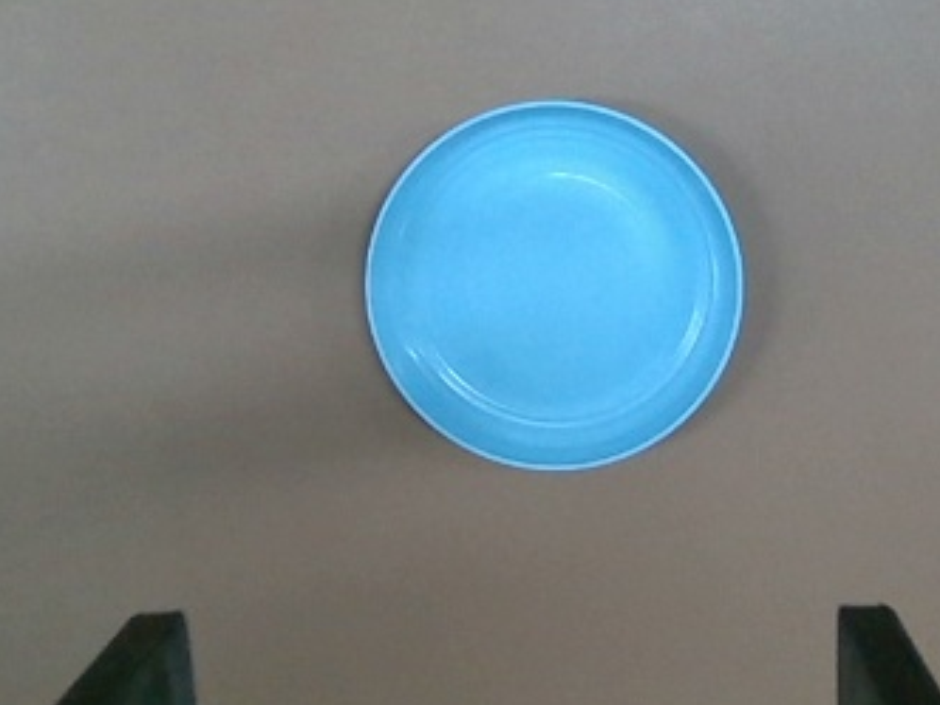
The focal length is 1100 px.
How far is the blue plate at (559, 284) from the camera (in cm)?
57.6
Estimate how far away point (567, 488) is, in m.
0.616
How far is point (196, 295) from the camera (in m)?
0.605
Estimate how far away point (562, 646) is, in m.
0.632
